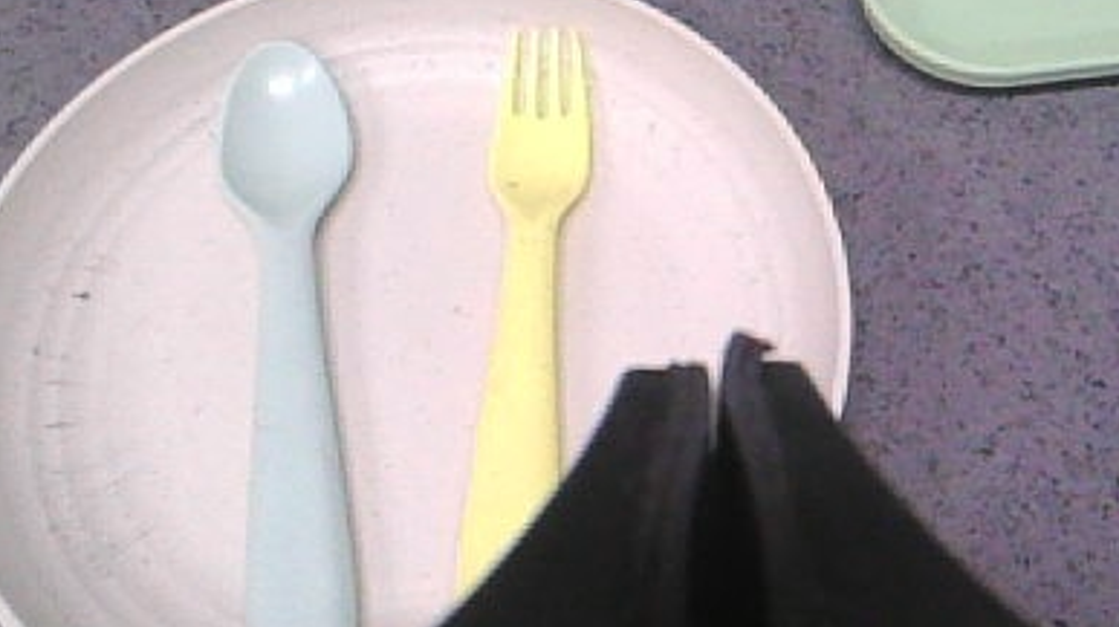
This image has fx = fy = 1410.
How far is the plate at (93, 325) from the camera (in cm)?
35.4
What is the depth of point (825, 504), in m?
0.093
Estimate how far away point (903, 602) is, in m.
0.080
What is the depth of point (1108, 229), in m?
0.362
